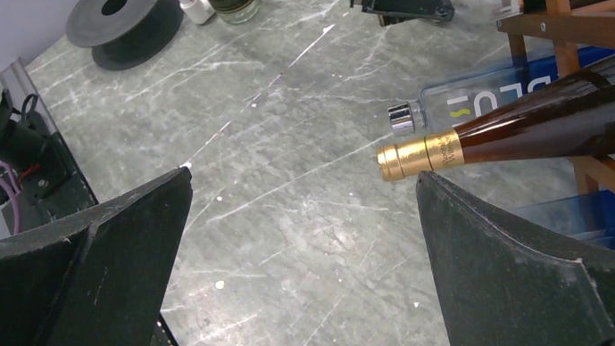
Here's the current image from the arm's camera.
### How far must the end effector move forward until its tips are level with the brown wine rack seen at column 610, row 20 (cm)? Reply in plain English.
Looking down the gripper's axis, the fingertips are behind the brown wine rack seen at column 610, row 20 by 11.1 centimeters.

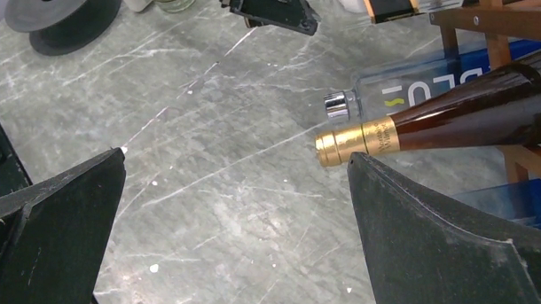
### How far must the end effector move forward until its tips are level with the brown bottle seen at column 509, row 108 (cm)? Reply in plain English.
Looking down the gripper's axis, the fingertips are behind the brown bottle seen at column 509, row 108 by 9.6 centimeters.

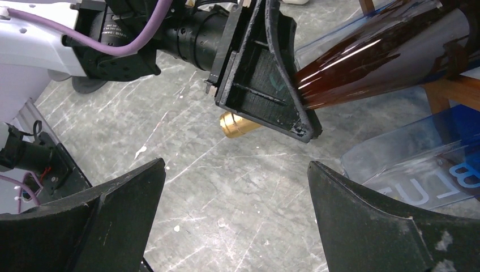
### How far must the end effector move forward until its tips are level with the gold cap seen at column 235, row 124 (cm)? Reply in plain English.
Looking down the gripper's axis, the fingertips are behind the gold cap seen at column 235, row 124 by 7.7 centimeters.

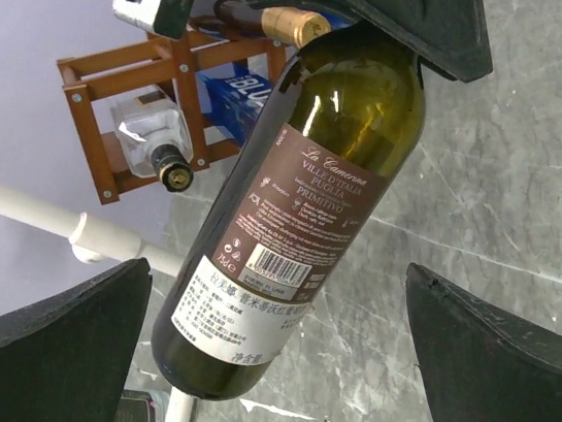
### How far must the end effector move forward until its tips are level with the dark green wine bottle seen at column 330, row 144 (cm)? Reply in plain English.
Looking down the gripper's axis, the fingertips are behind the dark green wine bottle seen at column 330, row 144 by 6.5 centimeters.

